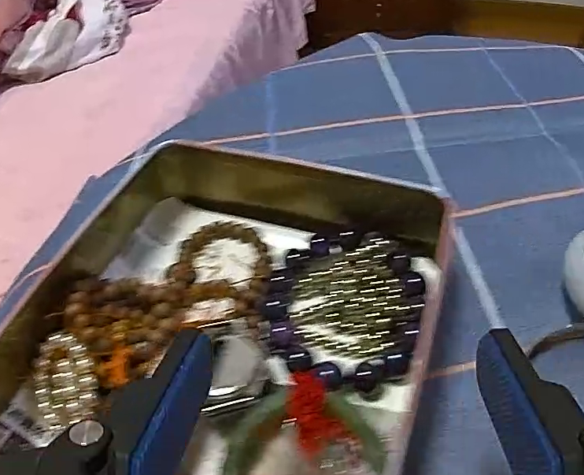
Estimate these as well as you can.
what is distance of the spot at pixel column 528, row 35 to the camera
Around 169.5 centimeters.

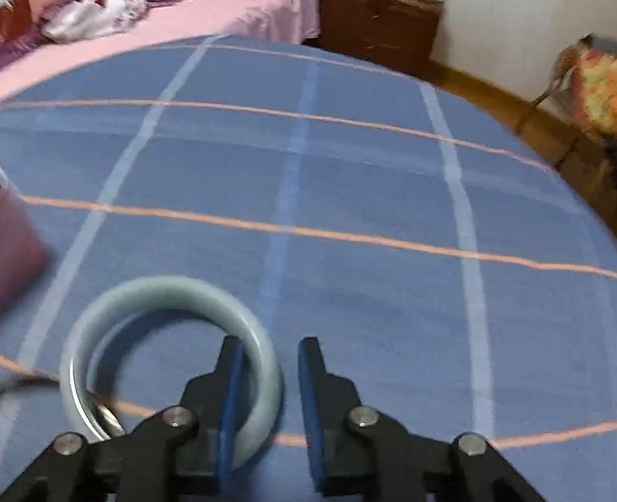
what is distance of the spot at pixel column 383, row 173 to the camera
Around 19.1 centimeters.

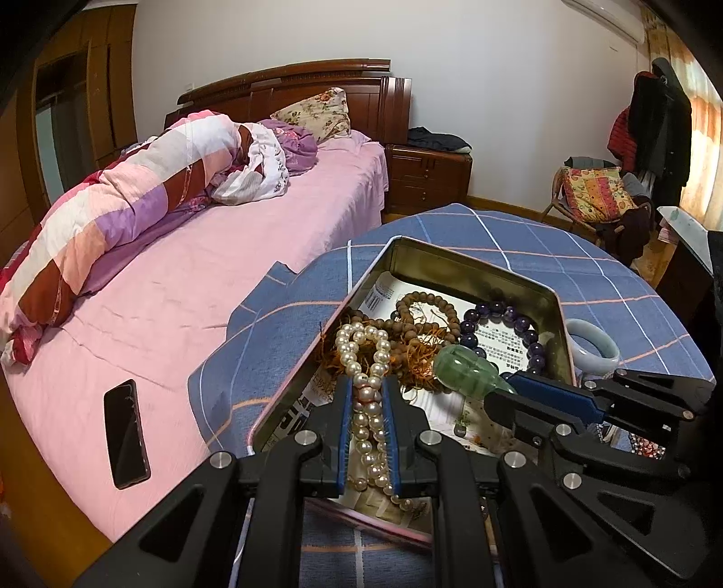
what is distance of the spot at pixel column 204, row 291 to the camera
Around 46.2 centimeters.

